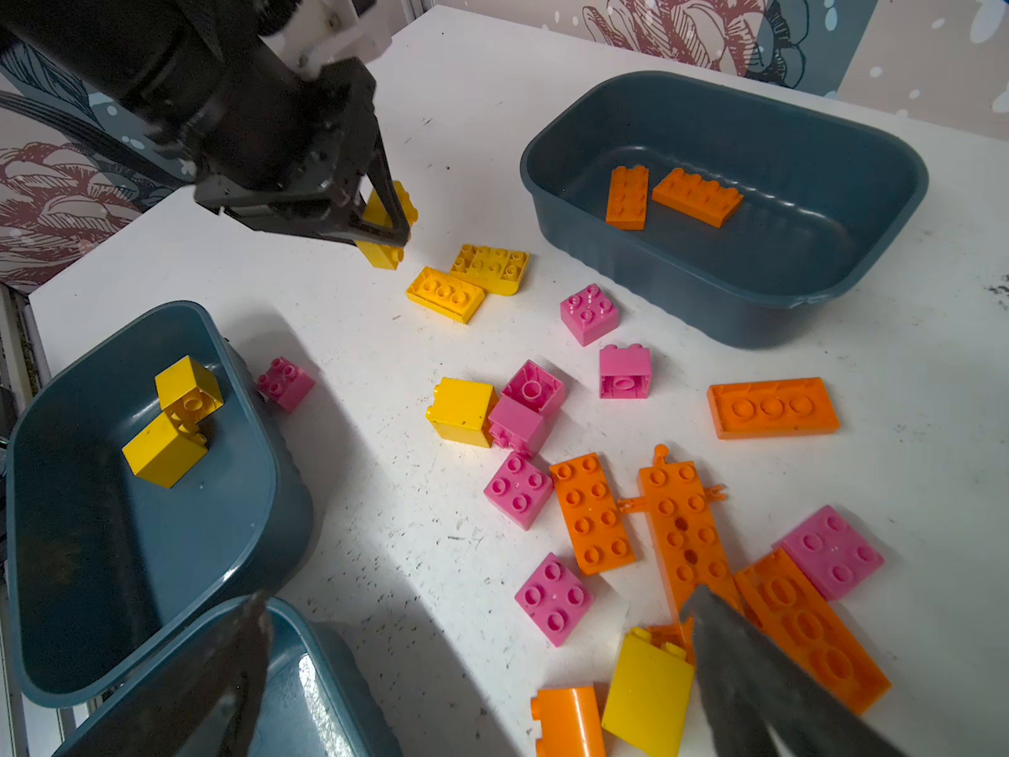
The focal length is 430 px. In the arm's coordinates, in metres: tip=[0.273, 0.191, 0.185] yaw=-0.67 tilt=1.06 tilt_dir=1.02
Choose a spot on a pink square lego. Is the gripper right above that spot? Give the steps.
Pink square lego: at (554, 597)
Spot straight below the gripper: (544, 647)
Offset right in the image ≈ 0.009 m
Offset up in the image ≈ 0.020 m
Image right, in the arm's axes = (cos(yaw), sin(yaw)) = (cos(-0.67), sin(-0.67)) = (0.784, -0.621)
Image up, in the arm's axes = (-sin(yaw), cos(yaw)) = (0.621, 0.784)
Move = offset right × image right + offset up × image up = 0.009 × (0.784, -0.621) + 0.020 × (0.621, 0.784) = (0.019, 0.010) m
Target = tip + move = (0.273, 0.191) + (0.019, 0.010) = (0.292, 0.201) m
Length of the move = √(0.019² + 0.010²) = 0.021 m
Lined up (within 0.02 m)? 0.021 ≥ 0.02, so no
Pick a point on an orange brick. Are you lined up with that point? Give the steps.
Orange brick: at (789, 610)
Spot straight below the gripper: (544, 647)
Offset right in the image ≈ 0.124 m
Offset up in the image ≈ 0.011 m
Image right, in the arm's axes = (cos(yaw), sin(yaw)) = (cos(-0.67), sin(-0.67)) = (0.784, -0.621)
Image up, in the arm's axes = (-sin(yaw), cos(yaw)) = (0.621, 0.784)
Move = offset right × image right + offset up × image up = 0.124 × (0.784, -0.621) + 0.011 × (0.621, 0.784) = (0.104, -0.068) m
Target = tip + move = (0.273, 0.191) + (0.104, -0.068) = (0.377, 0.123) m
Length of the move = √(0.104² + (-0.068)²) = 0.124 m
Lined up (within 0.02 m)? 0.124 ≥ 0.02, so no
